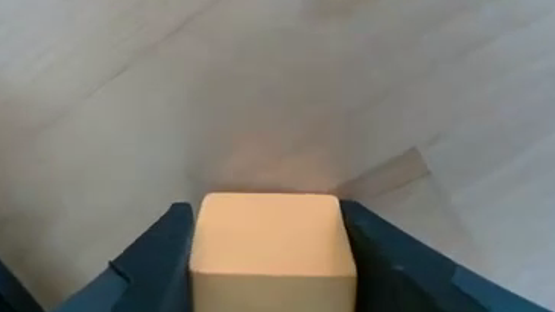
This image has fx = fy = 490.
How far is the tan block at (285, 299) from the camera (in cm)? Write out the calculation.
Real size ≈ 2.8 cm
Opposite edges: (193, 299), (355, 299)
Size in pixels = 355 - 193 = 162 px
Depth = focal length * real size / size in pixels = 490 * 2.8 / 162 = 8.5 cm
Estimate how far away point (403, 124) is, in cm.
10.5
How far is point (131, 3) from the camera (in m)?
0.11
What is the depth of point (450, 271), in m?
0.07
